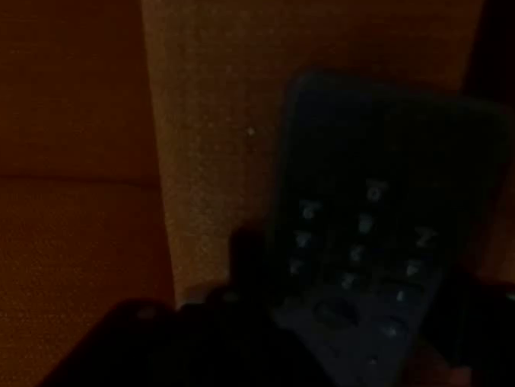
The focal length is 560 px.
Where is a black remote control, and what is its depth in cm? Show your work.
Position in the image: (393, 152)
Endpoints: (271, 219), (460, 255)
Size in the image = sqrt((460 - 271)**2 + (255 - 219)**2) = 192 px
Real size ~ 4.5 cm
Depth = focal length * real size / size in the image = 560 * 4.5 / 192 = 13.1 cm
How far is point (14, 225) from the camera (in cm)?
34.9
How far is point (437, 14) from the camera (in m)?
0.127
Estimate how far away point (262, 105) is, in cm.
14.1
